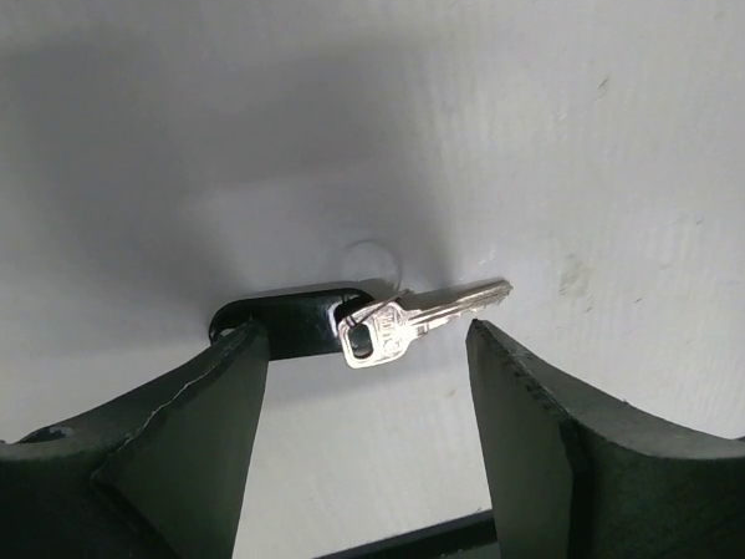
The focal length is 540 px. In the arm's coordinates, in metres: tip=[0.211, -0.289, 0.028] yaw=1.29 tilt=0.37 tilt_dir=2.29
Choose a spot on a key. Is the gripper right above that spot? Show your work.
Key: pixel (377, 331)
Going straight down, the gripper lands at: (368, 326)
Gap right in the picture: about 0.003 m
Gap up in the picture: about -0.002 m
Picture right, in the arm's axes = (cos(yaw), sin(yaw)) = (cos(1.29), sin(1.29)) = (0.277, 0.961)
Picture up, in the arm's axes = (-sin(yaw), cos(yaw)) = (-0.961, 0.277)
Move = gap right * picture right + gap up * picture up = 0.003 * (0.277, 0.961) + (-0.002) * (-0.961, 0.277) = (0.003, 0.002) m
Target = tip + move = (0.211, -0.289) + (0.003, 0.002) = (0.214, -0.287) m
Distance to move = sqrt(0.003^2 + 0.002^2) = 0.004 m
Lined up (within 0.02 m)? 0.004 < 0.02, so yes
